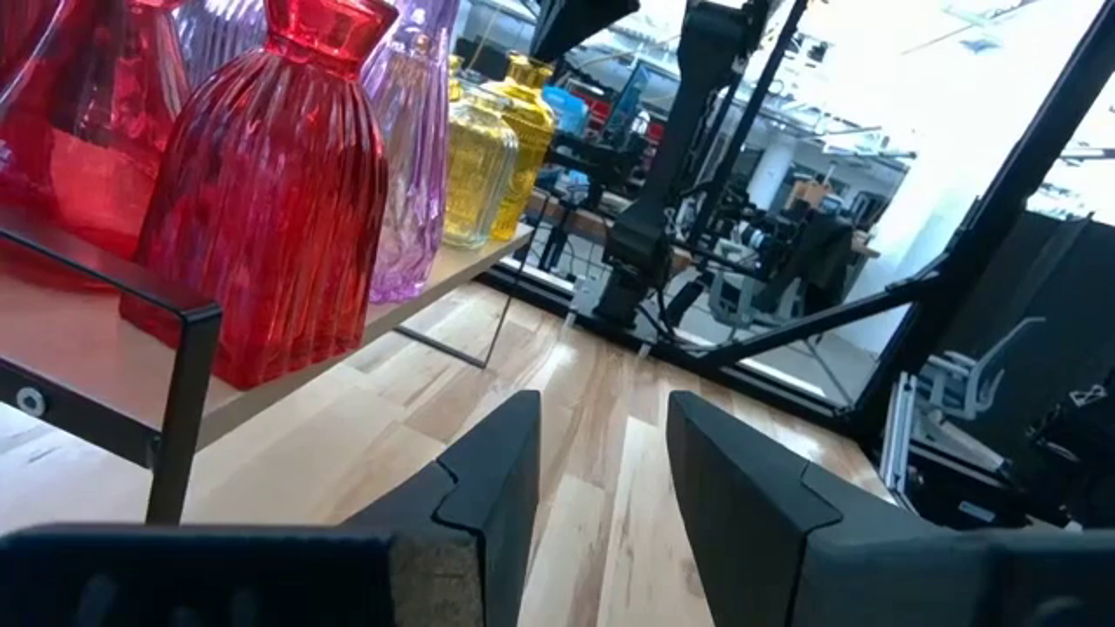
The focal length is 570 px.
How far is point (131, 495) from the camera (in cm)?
28.1
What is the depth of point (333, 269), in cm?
17.5
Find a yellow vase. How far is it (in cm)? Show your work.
Pixel: (528, 115)
Edge pixels: (518, 54), (523, 207)
Apparent size = sqrt((523 - 518)^2 + (207 - 54)^2) = 153 px
Physical size: about 10.7 cm
Distance = focal length * physical size / apparent size = 570 * 10.7 / 153 = 39.9 cm
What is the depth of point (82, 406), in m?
0.134
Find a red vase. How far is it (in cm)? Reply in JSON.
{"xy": [262, 227], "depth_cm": 15.3}
